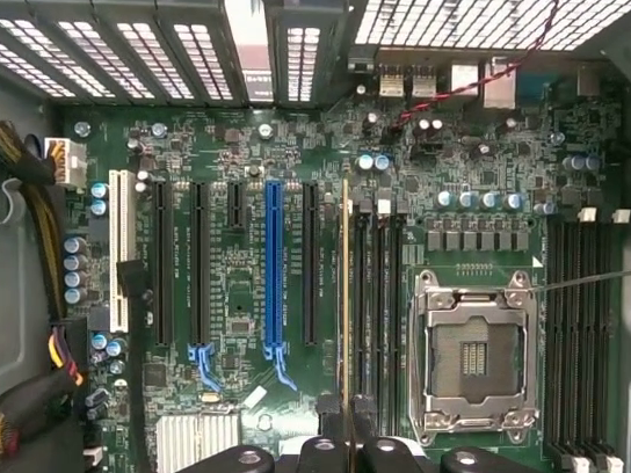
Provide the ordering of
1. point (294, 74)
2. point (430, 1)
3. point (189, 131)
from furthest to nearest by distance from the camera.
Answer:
point (189, 131) > point (294, 74) > point (430, 1)

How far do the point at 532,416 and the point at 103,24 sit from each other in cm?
28.8

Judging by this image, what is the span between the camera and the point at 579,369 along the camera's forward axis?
0.263 meters

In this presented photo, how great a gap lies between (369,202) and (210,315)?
108mm

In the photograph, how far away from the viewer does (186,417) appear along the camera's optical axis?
9.81 inches

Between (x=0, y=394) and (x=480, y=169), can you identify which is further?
(x=480, y=169)

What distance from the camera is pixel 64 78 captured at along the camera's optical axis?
0.216 meters

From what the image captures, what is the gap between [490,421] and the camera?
0.845ft

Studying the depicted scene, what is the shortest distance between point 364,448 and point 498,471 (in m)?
0.031

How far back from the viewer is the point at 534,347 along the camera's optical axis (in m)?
0.263

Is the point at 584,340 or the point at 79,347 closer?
the point at 79,347

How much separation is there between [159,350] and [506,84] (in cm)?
23.5

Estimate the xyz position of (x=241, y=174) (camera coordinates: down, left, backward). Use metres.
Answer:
(-0.035, 0.041, -0.258)

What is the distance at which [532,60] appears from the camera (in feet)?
0.785

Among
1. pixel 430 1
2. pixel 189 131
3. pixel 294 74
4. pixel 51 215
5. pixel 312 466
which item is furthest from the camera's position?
pixel 189 131

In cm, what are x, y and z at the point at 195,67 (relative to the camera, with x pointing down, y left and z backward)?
(-7.3, 5.2, -20.2)

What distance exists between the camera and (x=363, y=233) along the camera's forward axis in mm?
257

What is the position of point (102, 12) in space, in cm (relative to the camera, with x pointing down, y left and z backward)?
(-7.5, 7.1, -15.4)

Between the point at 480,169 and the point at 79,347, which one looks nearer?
the point at 79,347

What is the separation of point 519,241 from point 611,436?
0.132 meters

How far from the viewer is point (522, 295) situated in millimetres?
260

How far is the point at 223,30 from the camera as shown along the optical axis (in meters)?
0.167

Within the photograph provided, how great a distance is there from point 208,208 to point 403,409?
0.159m
